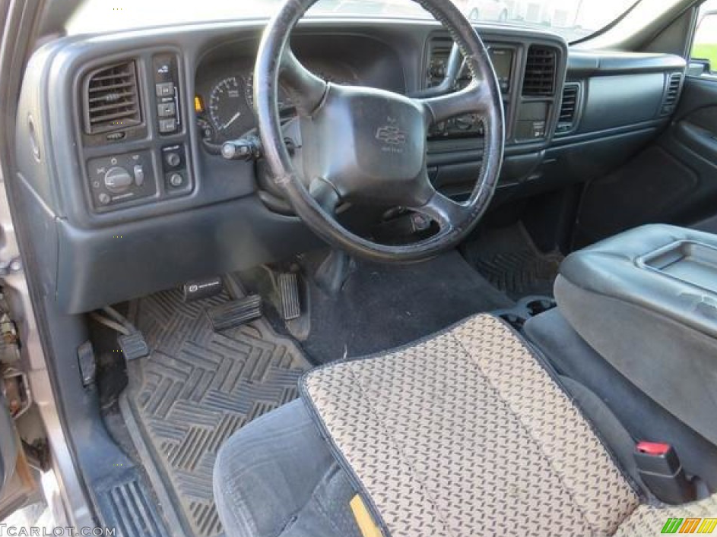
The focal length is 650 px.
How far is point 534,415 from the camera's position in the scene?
40.1 inches

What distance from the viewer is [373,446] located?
37.3 inches

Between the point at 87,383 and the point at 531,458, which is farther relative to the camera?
the point at 87,383

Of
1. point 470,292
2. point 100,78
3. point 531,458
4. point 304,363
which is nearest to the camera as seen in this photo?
point 531,458

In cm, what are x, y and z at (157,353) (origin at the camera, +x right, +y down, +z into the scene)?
(-55, 23, 176)

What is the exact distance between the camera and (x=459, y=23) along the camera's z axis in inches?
49.0

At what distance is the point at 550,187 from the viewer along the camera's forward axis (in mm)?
2383

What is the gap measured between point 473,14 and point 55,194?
1217mm

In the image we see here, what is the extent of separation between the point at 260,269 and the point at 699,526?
1.42 metres

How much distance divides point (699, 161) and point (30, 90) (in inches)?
87.7

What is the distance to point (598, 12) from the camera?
243cm

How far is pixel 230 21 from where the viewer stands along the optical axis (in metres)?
1.28

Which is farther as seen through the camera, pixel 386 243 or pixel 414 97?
pixel 386 243

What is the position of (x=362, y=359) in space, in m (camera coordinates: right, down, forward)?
(0.01, 0.16, 1.13)

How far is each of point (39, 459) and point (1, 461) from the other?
8.3 inches

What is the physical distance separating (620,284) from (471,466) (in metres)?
0.41

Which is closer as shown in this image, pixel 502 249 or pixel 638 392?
pixel 638 392

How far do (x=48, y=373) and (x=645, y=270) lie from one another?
131 centimetres

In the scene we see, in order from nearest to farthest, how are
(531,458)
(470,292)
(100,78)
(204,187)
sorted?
(531,458), (100,78), (204,187), (470,292)

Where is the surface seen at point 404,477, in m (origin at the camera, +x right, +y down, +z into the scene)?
(0.06, 0.29, 0.90)

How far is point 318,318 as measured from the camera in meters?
1.93

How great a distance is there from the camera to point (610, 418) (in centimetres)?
104

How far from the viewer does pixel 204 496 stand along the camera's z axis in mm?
1492
